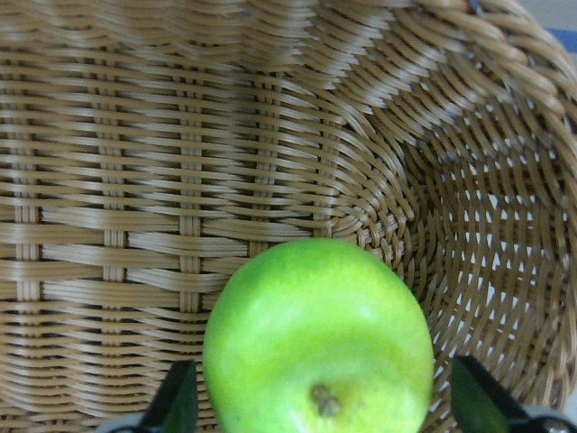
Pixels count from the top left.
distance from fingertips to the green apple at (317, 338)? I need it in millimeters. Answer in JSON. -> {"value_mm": 30}
